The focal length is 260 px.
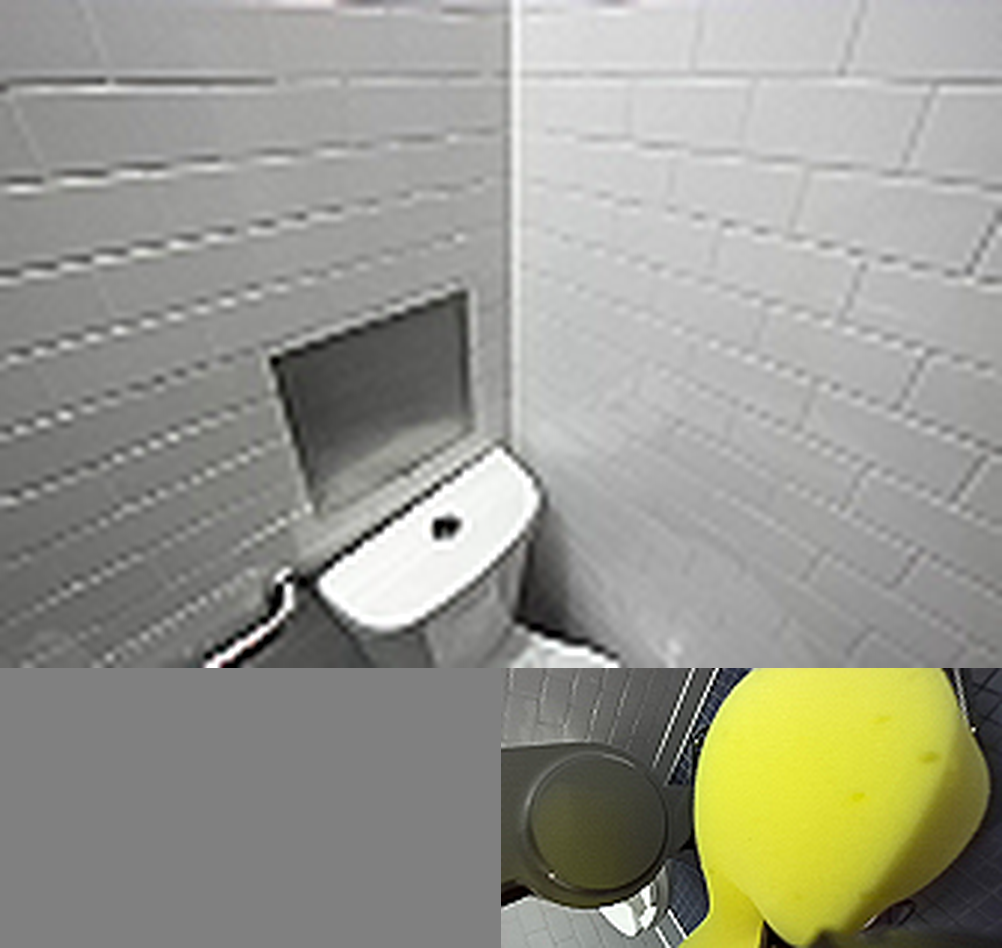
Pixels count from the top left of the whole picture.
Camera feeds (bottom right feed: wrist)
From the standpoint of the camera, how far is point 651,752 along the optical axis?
1.381 m

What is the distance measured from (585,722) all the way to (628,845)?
3.657ft

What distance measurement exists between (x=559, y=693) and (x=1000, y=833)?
4.502 ft

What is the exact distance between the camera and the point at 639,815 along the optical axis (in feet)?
0.752

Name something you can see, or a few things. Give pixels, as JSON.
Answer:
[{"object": "bright yellow sponge", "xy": [836, 797]}]

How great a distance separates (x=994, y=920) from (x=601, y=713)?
1407 mm

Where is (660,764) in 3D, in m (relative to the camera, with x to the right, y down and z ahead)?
(-0.443, -0.241, 1.376)

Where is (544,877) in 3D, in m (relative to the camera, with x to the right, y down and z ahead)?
(-0.142, 0.048, 0.183)

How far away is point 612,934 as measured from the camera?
1.166 metres

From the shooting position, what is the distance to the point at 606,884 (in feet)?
0.685

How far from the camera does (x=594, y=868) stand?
0.666 ft

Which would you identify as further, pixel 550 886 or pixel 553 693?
pixel 553 693

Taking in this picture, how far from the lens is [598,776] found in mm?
206

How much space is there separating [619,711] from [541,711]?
283 millimetres

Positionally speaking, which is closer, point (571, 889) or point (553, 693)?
point (571, 889)

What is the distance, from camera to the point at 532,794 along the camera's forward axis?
0.179 metres

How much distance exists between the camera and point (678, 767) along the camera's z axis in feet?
4.265

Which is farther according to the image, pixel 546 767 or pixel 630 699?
pixel 630 699
